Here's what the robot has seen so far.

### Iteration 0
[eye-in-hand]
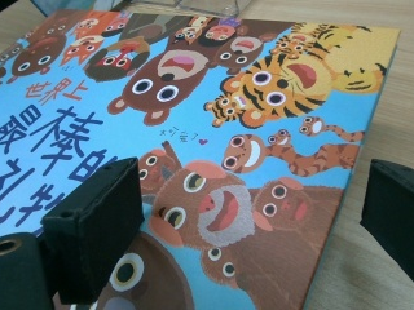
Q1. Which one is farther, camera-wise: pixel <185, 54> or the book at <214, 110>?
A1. Pixel <185, 54>

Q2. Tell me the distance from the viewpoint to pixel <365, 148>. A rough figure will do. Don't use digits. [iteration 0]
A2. Fifteen centimetres


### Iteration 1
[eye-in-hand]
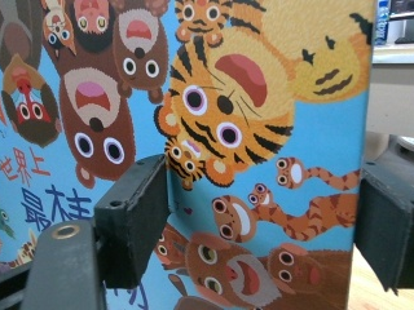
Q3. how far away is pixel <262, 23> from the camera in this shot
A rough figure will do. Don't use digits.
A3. Eight centimetres

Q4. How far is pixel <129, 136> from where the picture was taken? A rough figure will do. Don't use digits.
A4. Thirteen centimetres

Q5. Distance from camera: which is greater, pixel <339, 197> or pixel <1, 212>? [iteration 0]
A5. Pixel <1, 212>

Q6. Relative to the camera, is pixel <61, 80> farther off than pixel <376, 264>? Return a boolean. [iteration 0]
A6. True

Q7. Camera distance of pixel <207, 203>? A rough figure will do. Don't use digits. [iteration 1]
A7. Eleven centimetres

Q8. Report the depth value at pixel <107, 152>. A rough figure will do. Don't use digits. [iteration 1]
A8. Fifteen centimetres

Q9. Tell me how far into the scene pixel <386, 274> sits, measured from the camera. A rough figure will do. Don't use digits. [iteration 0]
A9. Eleven centimetres

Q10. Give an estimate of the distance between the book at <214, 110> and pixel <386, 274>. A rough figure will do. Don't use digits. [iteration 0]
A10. Ten centimetres

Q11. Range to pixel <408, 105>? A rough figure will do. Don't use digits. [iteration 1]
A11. One hundred twenty-five centimetres

